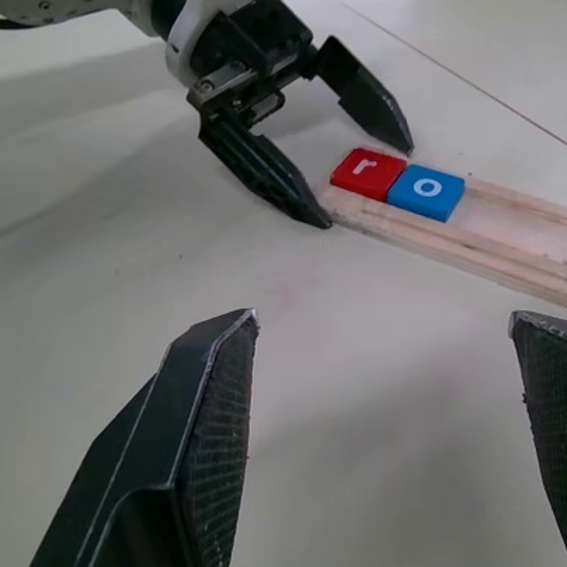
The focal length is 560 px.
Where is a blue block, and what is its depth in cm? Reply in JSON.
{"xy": [428, 192], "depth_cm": 27.9}
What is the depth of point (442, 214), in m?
0.27
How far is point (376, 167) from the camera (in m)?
0.29
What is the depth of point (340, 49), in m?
0.30
